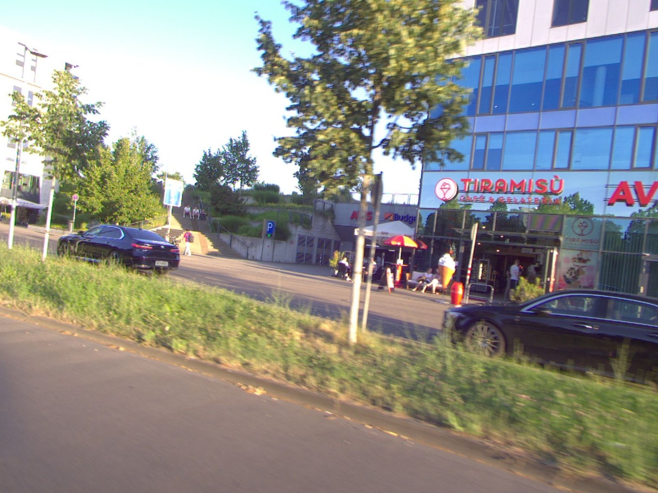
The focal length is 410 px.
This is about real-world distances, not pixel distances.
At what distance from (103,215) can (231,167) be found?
12.2 meters

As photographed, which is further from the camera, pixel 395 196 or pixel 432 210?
pixel 395 196

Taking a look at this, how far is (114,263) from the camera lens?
11.8 metres

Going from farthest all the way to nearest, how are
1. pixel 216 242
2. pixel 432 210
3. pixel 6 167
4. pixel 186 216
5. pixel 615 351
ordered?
pixel 6 167 → pixel 186 216 → pixel 216 242 → pixel 432 210 → pixel 615 351

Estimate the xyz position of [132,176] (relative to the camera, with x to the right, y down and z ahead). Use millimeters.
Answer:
(-15422, -5274, 32592)

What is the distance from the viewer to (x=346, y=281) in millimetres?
20060

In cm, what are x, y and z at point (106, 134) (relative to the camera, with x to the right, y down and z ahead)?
(-683, -330, 1281)

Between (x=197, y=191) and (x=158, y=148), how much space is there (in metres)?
11.9

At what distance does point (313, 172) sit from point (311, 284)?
11299mm

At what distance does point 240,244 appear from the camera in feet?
102

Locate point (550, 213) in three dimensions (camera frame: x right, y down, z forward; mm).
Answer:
(9125, -1301, 16441)

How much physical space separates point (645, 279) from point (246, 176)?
3421cm

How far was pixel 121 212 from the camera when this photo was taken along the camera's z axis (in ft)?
107

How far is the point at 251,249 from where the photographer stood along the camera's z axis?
30537 mm

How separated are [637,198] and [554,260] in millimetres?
3722

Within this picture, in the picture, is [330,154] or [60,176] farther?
[60,176]

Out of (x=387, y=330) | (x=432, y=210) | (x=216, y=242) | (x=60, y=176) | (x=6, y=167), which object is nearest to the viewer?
(x=387, y=330)

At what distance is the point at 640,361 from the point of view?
570 cm

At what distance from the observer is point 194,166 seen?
168 ft

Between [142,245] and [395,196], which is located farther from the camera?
[395,196]

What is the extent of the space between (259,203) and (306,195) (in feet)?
15.1

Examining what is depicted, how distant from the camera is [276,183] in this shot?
46.1 meters

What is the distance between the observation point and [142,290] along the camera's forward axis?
851 cm
